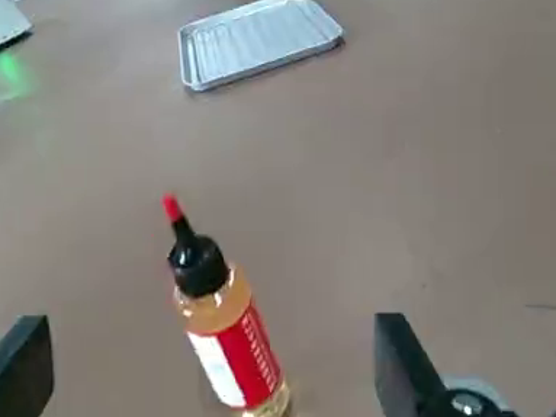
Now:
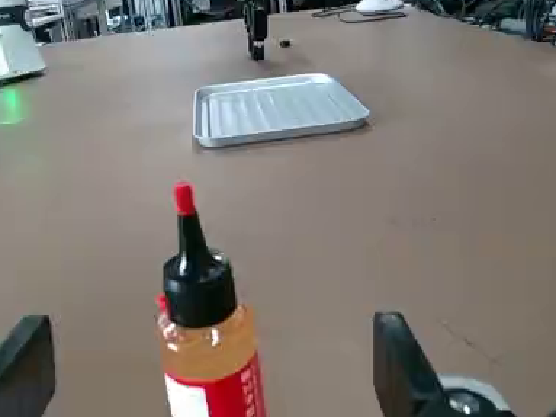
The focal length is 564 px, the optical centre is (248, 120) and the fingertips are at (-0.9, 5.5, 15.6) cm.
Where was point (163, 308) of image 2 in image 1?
[175, 285]
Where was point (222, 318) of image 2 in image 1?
[221, 284]
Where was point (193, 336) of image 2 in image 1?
[202, 302]
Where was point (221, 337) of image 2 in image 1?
[222, 298]
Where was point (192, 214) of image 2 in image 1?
[179, 218]
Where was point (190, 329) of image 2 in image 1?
[199, 297]
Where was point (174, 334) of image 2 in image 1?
[187, 303]
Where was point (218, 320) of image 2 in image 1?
[218, 286]
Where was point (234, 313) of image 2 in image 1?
[228, 278]
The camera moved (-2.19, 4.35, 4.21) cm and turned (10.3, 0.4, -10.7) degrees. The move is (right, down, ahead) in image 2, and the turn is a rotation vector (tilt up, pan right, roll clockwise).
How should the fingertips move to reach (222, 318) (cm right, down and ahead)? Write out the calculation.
Same point in image 1: (221, 284)
Lens distortion: small
Corrected for the turn = (221, 284) rotated by (-10.3, -0.4, 10.7) degrees = (173, 392)
Shift in y = 392 - 318 = 74 px
Pixels from centre = 392 - 120 = 272 px
Depth = (focal length · move down - pixels from centre · move ahead) / shift = (564 · 4.35 - 272 · 4.21) / 74 = (2453.4 - 1145.12) / 74 = 1308.28 / 74 = 17.7 cm
Right of the camera = (x - centre x) · depth / focal length = (222 - 248) · 17.7 / 564 = -0.8 cm
Down from the camera = (y - centre y) · depth / focal length = (318 - 120) · 17.7 / 564 = 6.2 cm
Offset = (right, down, depth) - fingertips = (-0.8, 6.2, 17.7) - (-0.9, 5.5, 15.6) = (0.1, 0.7, 2.1) cm
Would the fingertips close on that exact spot? no
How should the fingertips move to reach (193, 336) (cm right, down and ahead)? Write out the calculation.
Same point in image 1: (202, 302)
Lens distortion: small
Corrected for the turn = (202, 302) rotated by (-10.3, -0.4, 10.7) degrees = (149, 408)
Shift in y = 408 - 336 = 72 px
Pixels from centre = 408 - 120 = 288 px
Depth = (focal length · move down - pixels from centre · move ahead) / shift = (564 · 4.35 - 288 · 4.21) / 72 = (2453.4 - 1212.48) / 72 = 1240.92 / 72 = 17.2 cm
Right of the camera = (x - centre x) · depth / focal length = (193 - 248) · 17.2 / 564 = -1.7 cm
Down from the camera = (y - centre y) · depth / focal length = (336 - 120) · 17.2 / 564 = 6.6 cm
Offset = (right, down, depth) - fingertips = (-1.7, 6.6, 17.2) - (-0.9, 5.5, 15.6) = (-0.8, 1.1, 1.6) cm
Would the fingertips close on that exact spot? maybe
